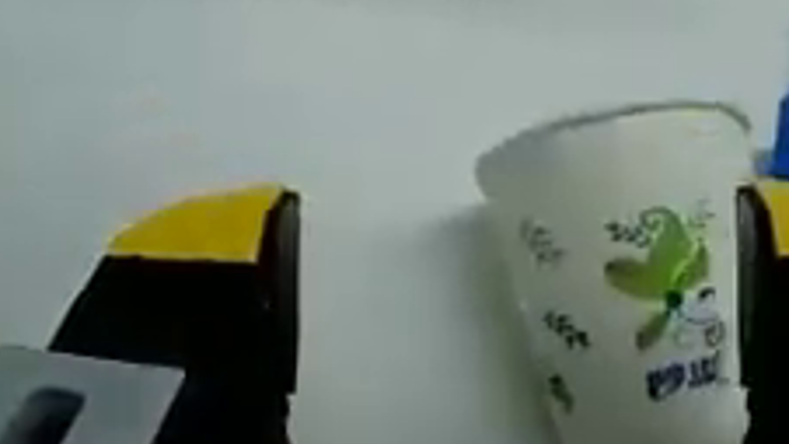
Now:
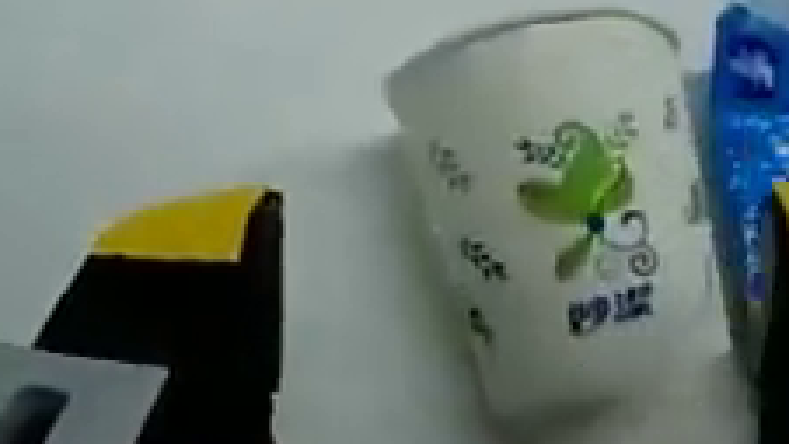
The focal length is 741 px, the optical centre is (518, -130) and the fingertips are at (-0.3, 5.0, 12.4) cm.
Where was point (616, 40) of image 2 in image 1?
[699, 130]
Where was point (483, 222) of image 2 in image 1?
[569, 296]
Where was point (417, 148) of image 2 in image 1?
[506, 223]
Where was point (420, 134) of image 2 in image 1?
[510, 211]
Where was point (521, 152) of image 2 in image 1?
[610, 232]
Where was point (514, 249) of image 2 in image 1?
[598, 321]
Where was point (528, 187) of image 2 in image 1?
[615, 264]
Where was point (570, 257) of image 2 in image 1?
[649, 329]
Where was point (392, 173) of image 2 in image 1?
[476, 244]
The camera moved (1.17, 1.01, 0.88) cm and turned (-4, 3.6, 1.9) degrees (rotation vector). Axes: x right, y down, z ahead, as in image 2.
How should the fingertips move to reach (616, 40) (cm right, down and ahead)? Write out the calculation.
Same point in image 1: (699, 130)
Lens distortion: too large to triangulate
Estimated depth ≈ 15.9 cm
Right of the camera = (x − centre x) × depth ÷ focal length = (616 − 518) × 15.9 ÷ 741 = 2.1 cm
Down from the camera = (y − centre y) × depth ÷ focal length = (40 − (-130)) × 15.9 ÷ 741 = 3.6 cm
From the fingertips = (right, down, depth) − fingertips = (2.1, 3.6, 15.9) − (-0.3, 5.0, 12.4) = (2.4, -1.4, 3.5) cm
Is that point where the fingertips would close? no
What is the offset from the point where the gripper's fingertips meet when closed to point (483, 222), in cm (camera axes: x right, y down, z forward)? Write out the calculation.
Same point in image 1: (569, 296)
Lens distortion: too large to triangulate
Estimated depth ≈ 13.7 cm
Right of the camera ≈ -0.7 cm
Down from the camera ≈ 7.1 cm
From the fingertips = (right, down, depth) − fingertips = (-0.7, 7.1, 13.7) − (-0.3, 5.0, 12.4) = (-0.4, 2.1, 1.3) cm
Is that point where the fingertips would close? no
